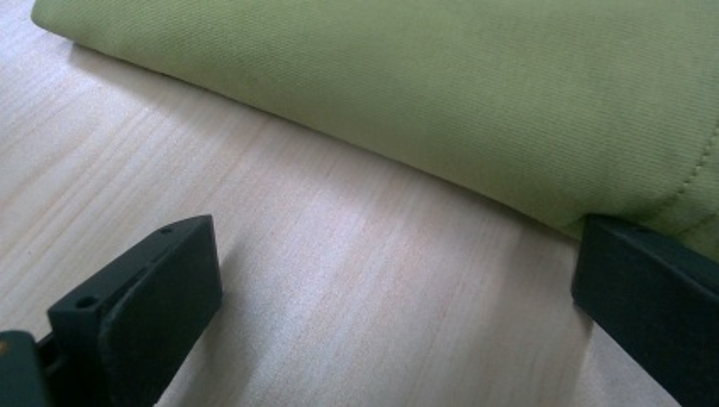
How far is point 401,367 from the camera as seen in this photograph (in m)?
0.091

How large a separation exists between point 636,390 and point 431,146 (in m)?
0.078

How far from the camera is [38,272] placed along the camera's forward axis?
100 millimetres

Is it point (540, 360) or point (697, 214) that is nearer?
point (697, 214)

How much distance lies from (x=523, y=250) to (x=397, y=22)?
0.070 metres

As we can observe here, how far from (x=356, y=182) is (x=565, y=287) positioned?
0.215 ft

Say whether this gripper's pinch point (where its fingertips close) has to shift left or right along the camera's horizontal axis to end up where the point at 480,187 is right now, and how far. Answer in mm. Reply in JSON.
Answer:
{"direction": "right", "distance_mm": 20}

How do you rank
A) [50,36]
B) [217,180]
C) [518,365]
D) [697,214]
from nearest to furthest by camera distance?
[697,214] < [518,365] < [217,180] < [50,36]

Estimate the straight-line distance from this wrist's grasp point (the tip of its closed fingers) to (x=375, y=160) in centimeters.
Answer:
2.2

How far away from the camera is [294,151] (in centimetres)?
11.9

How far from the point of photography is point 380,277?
101 mm

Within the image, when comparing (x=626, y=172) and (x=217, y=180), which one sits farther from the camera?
(x=217, y=180)

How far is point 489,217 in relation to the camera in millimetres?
109

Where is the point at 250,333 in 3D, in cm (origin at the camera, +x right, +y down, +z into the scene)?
(-2.8, 3.3, 9.4)

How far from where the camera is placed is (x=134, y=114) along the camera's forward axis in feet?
0.410

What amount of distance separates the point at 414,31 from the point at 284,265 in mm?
69

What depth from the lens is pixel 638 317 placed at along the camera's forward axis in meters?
0.069

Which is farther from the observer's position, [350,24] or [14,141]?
[14,141]

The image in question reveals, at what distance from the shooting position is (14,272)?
100mm

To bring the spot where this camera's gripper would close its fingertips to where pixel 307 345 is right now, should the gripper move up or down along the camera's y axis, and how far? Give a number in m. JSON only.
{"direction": "down", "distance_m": 0.028}

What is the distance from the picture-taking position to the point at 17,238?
105 mm

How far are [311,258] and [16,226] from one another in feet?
0.285

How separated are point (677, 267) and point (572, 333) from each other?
0.131 ft

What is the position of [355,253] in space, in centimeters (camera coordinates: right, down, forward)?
(-0.1, 1.4, 10.4)

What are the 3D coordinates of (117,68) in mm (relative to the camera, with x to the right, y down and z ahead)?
(-89, -50, 134)

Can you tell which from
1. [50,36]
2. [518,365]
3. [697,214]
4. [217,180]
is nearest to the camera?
[697,214]

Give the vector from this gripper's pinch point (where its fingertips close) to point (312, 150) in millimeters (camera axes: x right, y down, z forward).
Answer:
(-25, -25, 5)
